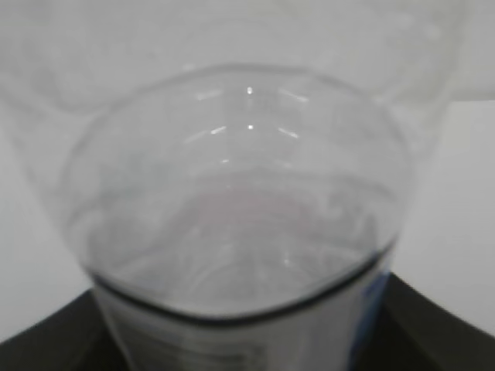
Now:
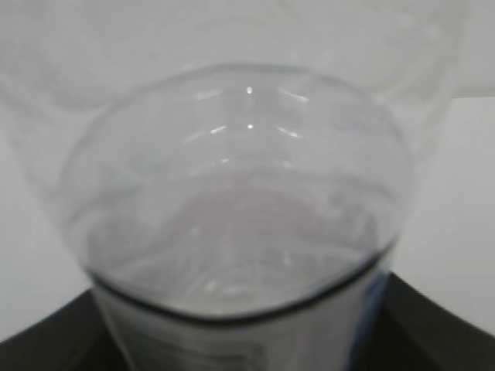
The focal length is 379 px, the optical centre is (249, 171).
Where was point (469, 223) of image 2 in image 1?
[444, 218]
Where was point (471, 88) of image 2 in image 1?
[455, 95]
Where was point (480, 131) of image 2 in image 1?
[460, 136]
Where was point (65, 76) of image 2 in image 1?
[80, 85]
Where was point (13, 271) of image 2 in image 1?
[44, 261]
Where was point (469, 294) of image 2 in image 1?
[441, 277]
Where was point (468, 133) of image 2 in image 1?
[449, 137]
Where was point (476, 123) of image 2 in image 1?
[457, 128]
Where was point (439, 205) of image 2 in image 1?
[420, 203]
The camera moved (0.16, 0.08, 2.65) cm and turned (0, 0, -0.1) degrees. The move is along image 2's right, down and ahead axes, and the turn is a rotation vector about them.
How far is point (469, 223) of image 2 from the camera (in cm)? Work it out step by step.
Match in image 1: (444, 218)
Lens distortion: small
With the camera's turn undone = (444, 218) rotated by (0, 0, 0.1) degrees = (444, 218)
Parallax in x = 444 − 469 = -25 px
Pixels from centre = 444 − 249 = 195 px
Depth = (focal length × move right − pixels from centre × move ahead) ÷ parallax = (379 × 0.16 − 195 × 2.65) ÷ (-25) = (60.64 − 516.75) ÷ (-25) = -456.11 ÷ (-25) = 18.2 cm
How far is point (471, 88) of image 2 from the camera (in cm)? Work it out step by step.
Match in image 1: (455, 95)
Lens distortion: small
With the camera's turn undone = (455, 95) rotated by (0, 0, 0.1) degrees = (455, 95)
Parallax in x = 455 − 471 = -16 px
Pixels from centre = 455 − 249 = 206 px
Depth = (focal length × move right − pixels from centre × move ahead) ÷ parallax = (379 × 0.16 − 206 × 2.65) ÷ (-16) = (60.64 − 545.9) ÷ (-16) = -485.26 ÷ (-16) = 30.3 cm
